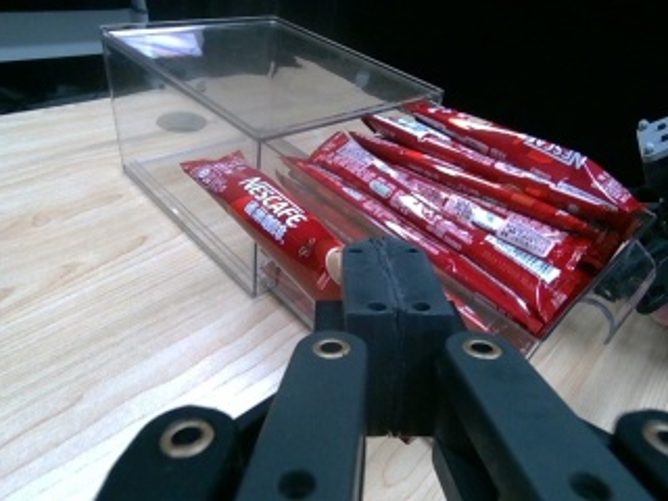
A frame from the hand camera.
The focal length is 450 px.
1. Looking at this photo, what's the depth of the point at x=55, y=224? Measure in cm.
roughly 31.1 centimeters
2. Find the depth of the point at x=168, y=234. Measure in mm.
roughly 321 millimeters
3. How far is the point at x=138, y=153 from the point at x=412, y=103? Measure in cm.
roughly 20.1 centimeters
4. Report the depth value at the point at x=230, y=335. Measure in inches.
roughly 10.3 inches
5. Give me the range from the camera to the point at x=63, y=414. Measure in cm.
roughly 21.0 centimeters
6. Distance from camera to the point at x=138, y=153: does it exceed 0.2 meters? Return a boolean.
true
